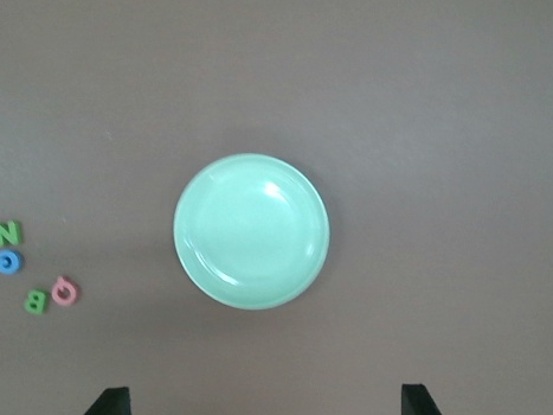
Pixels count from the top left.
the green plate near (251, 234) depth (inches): 23.9
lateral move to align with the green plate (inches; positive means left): 1.7
